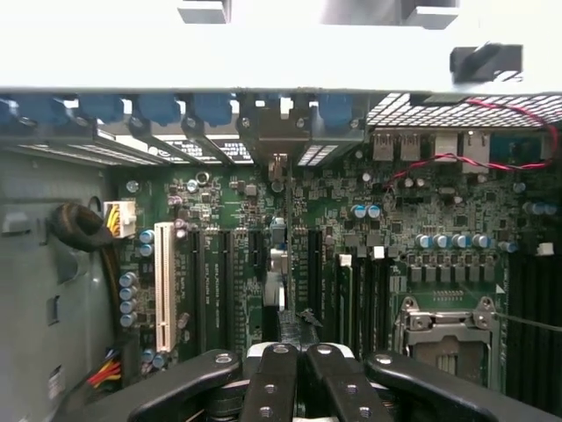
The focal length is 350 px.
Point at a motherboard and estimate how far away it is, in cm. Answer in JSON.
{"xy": [397, 248], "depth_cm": 22.9}
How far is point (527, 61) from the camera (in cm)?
9.0
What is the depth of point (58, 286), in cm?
18.5
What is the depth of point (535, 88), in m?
0.09
